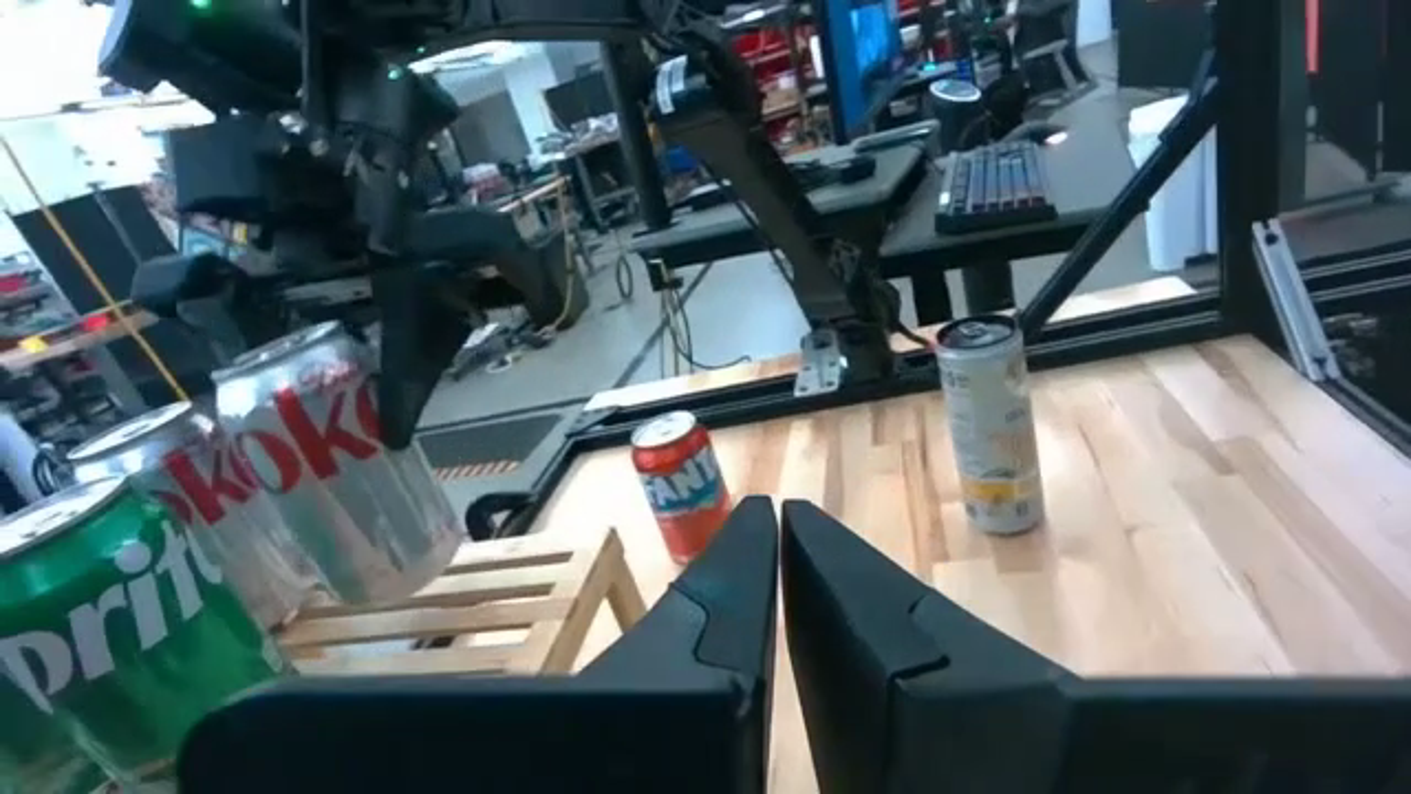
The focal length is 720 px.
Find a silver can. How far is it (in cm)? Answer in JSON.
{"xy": [977, 340], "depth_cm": 47.9}
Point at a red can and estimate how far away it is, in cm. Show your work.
Pixel: (673, 453)
Opposite edges: (650, 499), (719, 471)
Span in pixels = sqrt((719 - 650)**2 + (499 - 471)**2) = 74 px
True span ~ 6.0 cm
Distance = focal length * true span / span in pixels = 720 * 6.0 / 74 = 58.4 cm
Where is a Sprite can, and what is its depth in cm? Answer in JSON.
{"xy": [135, 642], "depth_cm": 24.4}
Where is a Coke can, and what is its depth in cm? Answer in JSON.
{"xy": [168, 448], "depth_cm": 33.3}
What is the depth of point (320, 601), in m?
0.389
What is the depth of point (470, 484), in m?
2.927
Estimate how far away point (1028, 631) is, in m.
0.443
